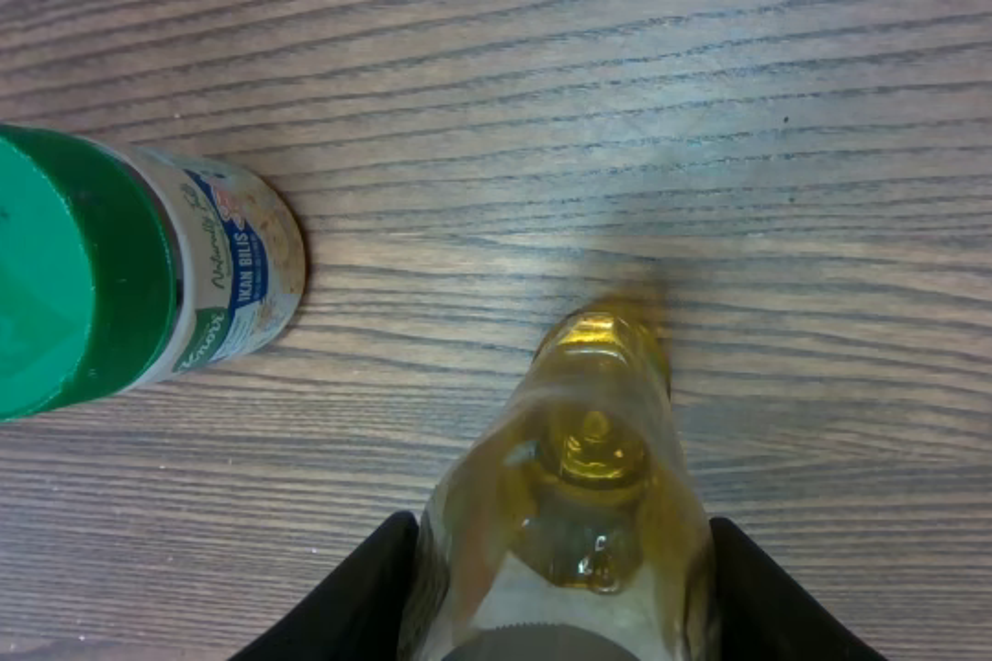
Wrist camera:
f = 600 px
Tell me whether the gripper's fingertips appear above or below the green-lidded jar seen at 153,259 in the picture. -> Below
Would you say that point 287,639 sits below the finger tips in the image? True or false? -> True
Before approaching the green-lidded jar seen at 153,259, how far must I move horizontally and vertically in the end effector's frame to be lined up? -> Left 9.8 cm / up 2.9 cm
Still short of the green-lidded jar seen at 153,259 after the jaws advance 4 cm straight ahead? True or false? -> True
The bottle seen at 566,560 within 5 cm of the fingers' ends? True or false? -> True
